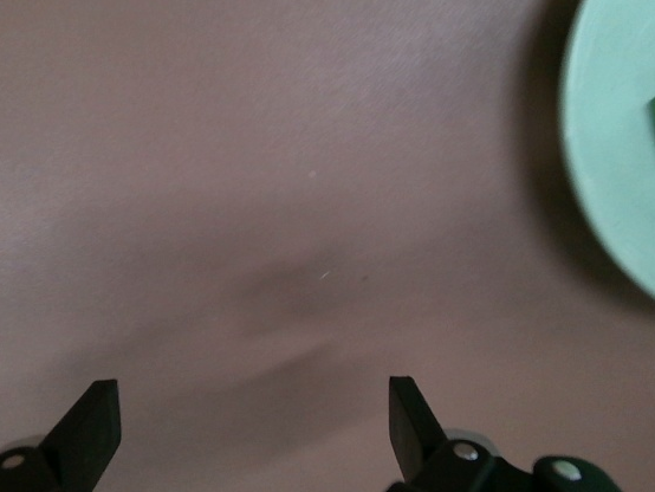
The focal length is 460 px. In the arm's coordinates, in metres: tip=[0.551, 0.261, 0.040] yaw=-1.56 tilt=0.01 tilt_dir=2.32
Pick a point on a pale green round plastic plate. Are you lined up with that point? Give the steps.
Pale green round plastic plate: at (610, 75)
Where the gripper would land: (260, 337)
Gap right in the picture ≈ 0.150 m
Gap up in the picture ≈ 0.115 m
Picture right, in the arm's axes = (cos(yaw), sin(yaw)) = (cos(-1.56), sin(-1.56)) = (0.011, -1.000)
Picture up, in the arm's axes = (-sin(yaw), cos(yaw)) = (1.000, 0.011)
Move = gap right × picture right + gap up × picture up = 0.150 × (0.011, -1.000) + 0.115 × (1.000, 0.011) = (0.117, -0.149) m
Target = tip + move = (0.551, 0.261) + (0.117, -0.149) = (0.668, 0.112) m
Length of the move = √(0.117² + (-0.149)²) = 0.189 m
Lined up (within 0.02 m)? 0.189 ≥ 0.02, so no
